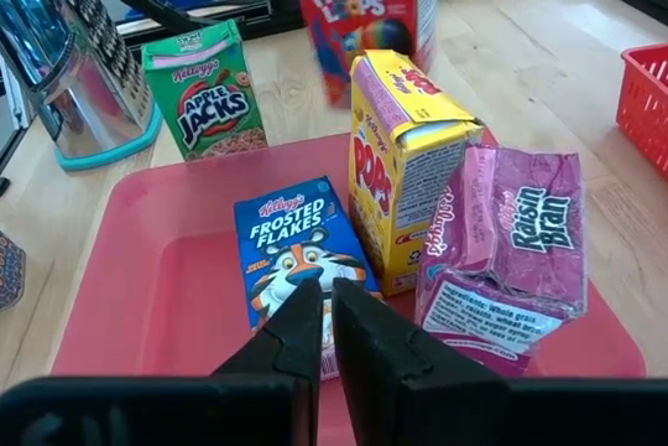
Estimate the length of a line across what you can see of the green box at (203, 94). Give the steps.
Physical span ≈ 7.1 cm
Endpoints: (159, 106), (250, 82)
Apparent span = √((250 − 159)² + (106 − 82)²) = 94 px
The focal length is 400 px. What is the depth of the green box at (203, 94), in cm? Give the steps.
Depth = focal length × physical span / apparent span = 400 × 7.1 / 94 = 30.2 cm
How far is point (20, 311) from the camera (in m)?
0.308
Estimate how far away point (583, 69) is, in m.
0.377
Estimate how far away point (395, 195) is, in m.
0.184
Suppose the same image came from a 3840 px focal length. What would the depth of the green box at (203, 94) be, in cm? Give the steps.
Depth = focal length × physical span / apparent span = 3840 × 7.1 / 94 = 290.0 cm
